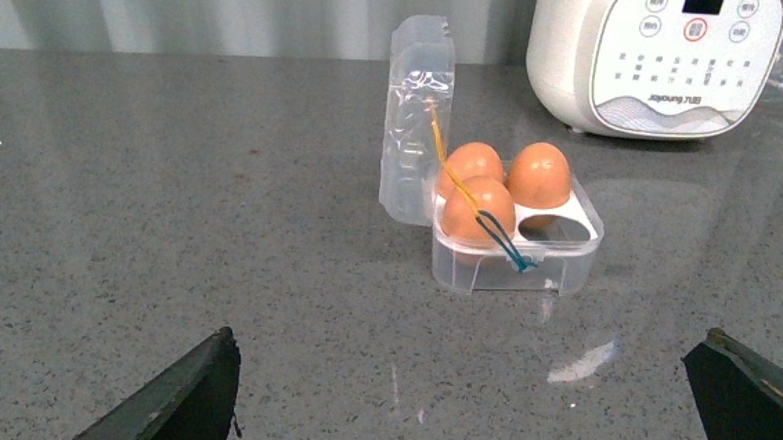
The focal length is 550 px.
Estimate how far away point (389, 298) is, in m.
0.315
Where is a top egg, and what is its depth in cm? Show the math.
Position in the image: (540, 179)
Edge pixels: (538, 143), (538, 208)
Span in the image = 208 - 143 = 65 px
Actual span: about 4.3 cm
Depth = focal length * actual span / span in the image = 550 * 4.3 / 65 = 36.4 cm
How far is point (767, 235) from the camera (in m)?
0.397
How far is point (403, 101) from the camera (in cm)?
28.1
